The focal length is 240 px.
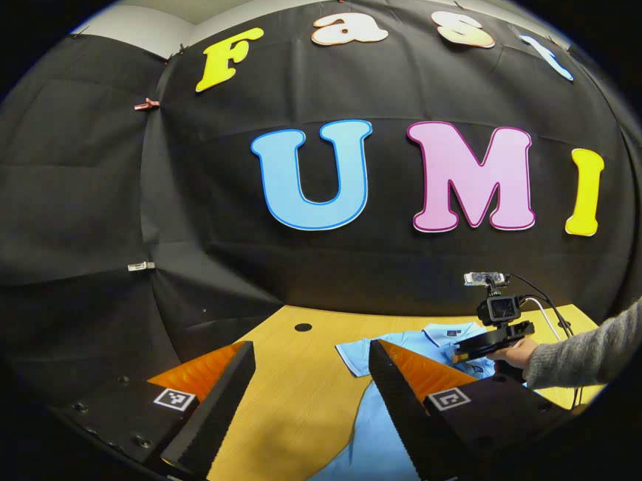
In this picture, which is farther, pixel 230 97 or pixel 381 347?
pixel 230 97

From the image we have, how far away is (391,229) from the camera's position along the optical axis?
1.957ft

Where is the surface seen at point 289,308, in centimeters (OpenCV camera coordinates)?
(-11.2, 28.5, 82.9)

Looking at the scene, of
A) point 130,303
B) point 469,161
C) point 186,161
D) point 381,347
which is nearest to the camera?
point 381,347

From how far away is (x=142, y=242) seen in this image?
2.119 ft

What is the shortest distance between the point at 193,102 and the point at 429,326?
3.888 feet

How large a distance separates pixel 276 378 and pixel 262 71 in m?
0.990

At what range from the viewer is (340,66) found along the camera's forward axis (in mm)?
510

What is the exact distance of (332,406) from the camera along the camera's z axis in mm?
347

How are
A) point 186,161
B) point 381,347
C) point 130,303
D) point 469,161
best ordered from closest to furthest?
point 381,347
point 469,161
point 130,303
point 186,161

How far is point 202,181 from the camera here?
2.320ft

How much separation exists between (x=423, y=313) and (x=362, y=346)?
0.253 metres

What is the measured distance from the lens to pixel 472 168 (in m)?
0.481

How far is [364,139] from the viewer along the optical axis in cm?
54.7

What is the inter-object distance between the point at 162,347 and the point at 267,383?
52.1 centimetres

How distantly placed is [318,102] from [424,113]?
28.8 cm

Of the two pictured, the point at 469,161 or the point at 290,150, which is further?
the point at 290,150

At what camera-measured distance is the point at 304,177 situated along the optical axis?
24.22 inches

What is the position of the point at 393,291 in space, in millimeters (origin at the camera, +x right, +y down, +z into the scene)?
(222, 178, 684)

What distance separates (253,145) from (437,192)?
0.529 m

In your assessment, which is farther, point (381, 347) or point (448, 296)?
point (448, 296)

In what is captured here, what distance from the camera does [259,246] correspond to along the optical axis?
73.9cm

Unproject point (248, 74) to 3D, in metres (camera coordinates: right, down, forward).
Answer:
(-0.235, -0.631, 0.579)
